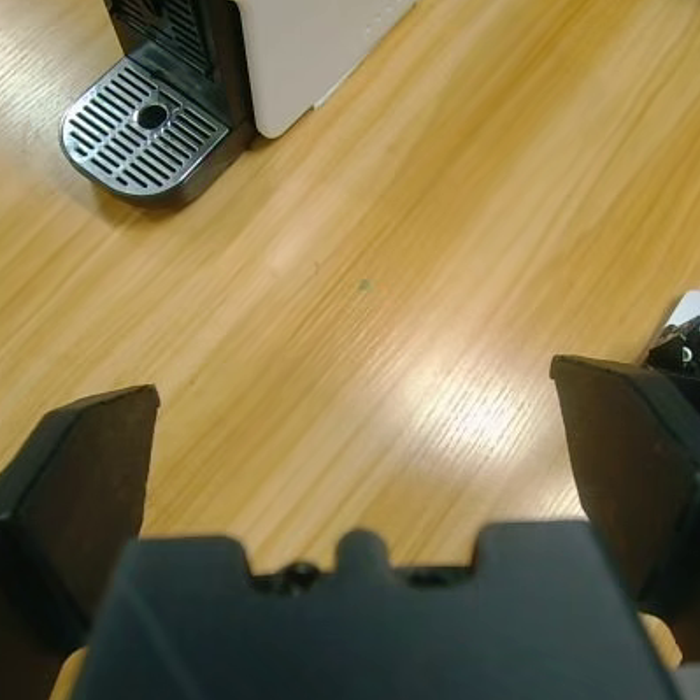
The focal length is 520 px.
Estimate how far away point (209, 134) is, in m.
0.311
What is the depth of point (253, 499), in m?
0.295
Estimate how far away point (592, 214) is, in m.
0.351
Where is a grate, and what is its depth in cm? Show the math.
Position in the image: (134, 132)
Opposite edges: (83, 97), (188, 173)
Size in the image = sqrt((188 - 83)^2 + (173 - 97)^2) = 130 px
Actual size: about 8.0 cm
Distance = focal length * actual size / size in the image = 520 * 8.0 / 130 = 32.0 cm
